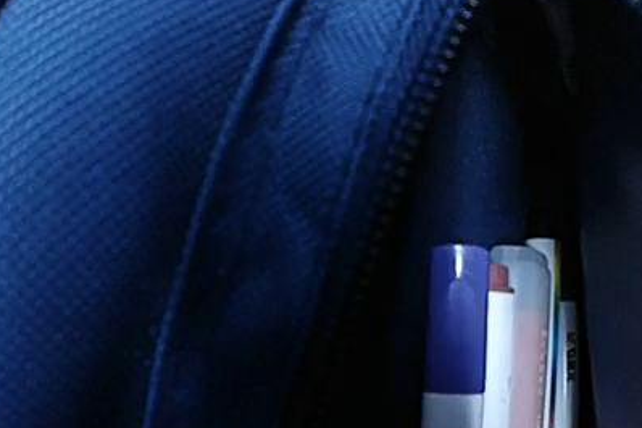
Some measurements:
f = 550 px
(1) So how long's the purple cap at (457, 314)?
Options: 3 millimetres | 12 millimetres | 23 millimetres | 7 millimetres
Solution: 23 millimetres
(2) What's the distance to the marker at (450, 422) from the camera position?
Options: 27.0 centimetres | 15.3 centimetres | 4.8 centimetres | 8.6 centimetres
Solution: 8.6 centimetres
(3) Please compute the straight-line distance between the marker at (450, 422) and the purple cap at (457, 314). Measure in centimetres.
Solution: 1.7 centimetres
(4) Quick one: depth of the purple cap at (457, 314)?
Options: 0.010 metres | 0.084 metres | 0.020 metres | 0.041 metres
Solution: 0.084 metres
